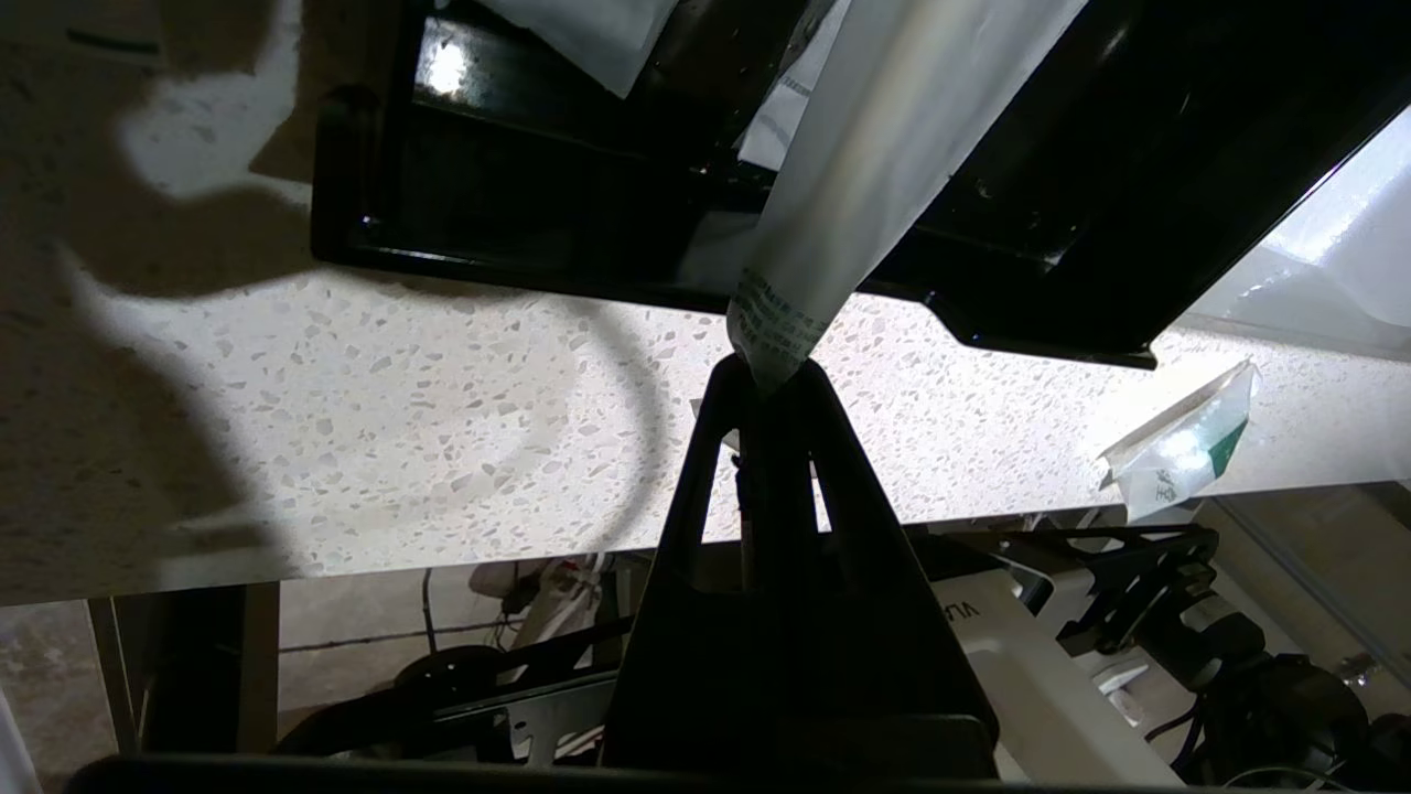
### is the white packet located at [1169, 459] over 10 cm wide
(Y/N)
N

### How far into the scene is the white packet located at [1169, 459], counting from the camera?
Somewhere near 36.0 cm.

